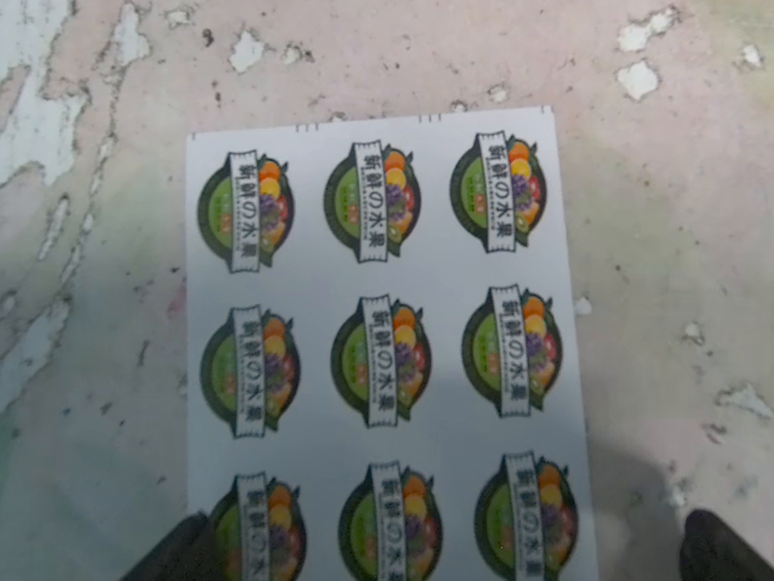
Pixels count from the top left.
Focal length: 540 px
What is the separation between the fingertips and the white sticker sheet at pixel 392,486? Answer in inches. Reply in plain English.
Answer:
The gap from the gripper tips to the white sticker sheet at pixel 392,486 is around 0.4 inches.
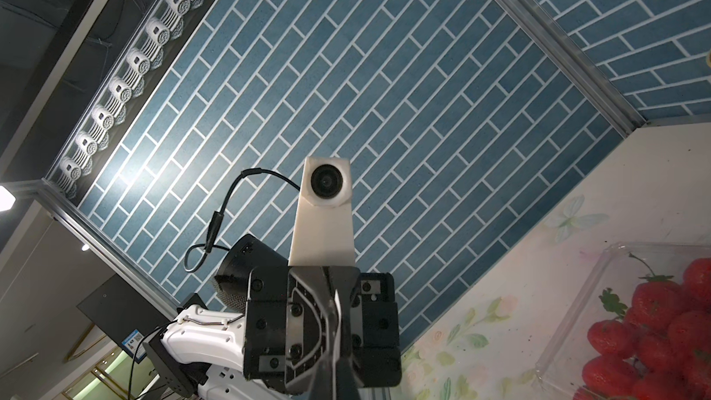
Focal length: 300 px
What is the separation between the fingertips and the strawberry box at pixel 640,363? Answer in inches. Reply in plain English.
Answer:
The gap from the gripper tips to the strawberry box at pixel 640,363 is around 15.0 inches.
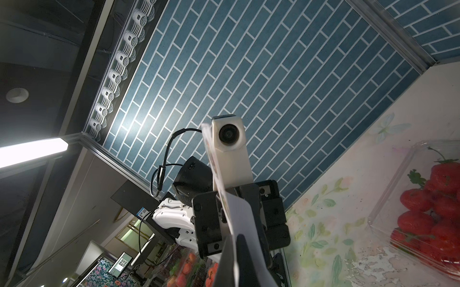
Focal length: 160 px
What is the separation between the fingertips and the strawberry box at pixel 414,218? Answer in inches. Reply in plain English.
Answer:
The gap from the gripper tips to the strawberry box at pixel 414,218 is around 13.5 inches.
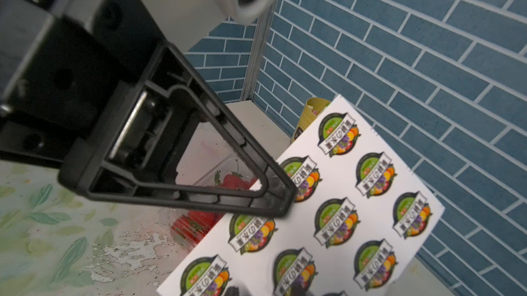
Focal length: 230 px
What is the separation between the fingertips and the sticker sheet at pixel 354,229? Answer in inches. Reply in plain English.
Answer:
The gap from the gripper tips to the sticker sheet at pixel 354,229 is around 2.0 inches.
